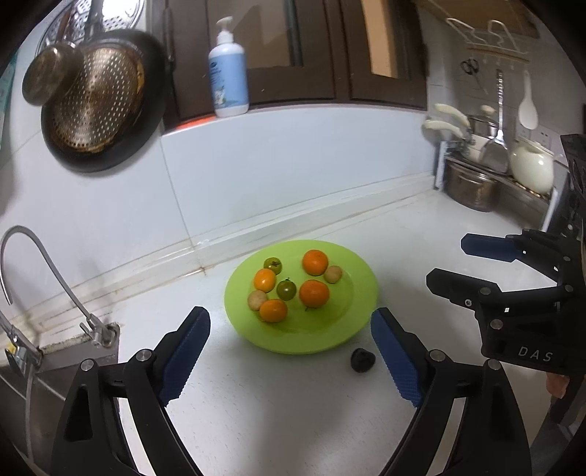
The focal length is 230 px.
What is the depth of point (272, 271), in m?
0.334
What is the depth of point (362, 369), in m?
0.211
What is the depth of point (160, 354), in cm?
6.9
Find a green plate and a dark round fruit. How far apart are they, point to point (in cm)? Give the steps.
Green plate: at (310, 331), depth ≈ 26.5 cm
Dark round fruit: at (363, 359), depth ≈ 21.1 cm
Offset in the image plane ≈ 5.5 cm
Depth offset = 26.5 − 21.1 = 5.4 cm
Distance = √(offset in the image plane² + depth offset²) = √(5.5² + 5.4²) = 7.7 cm
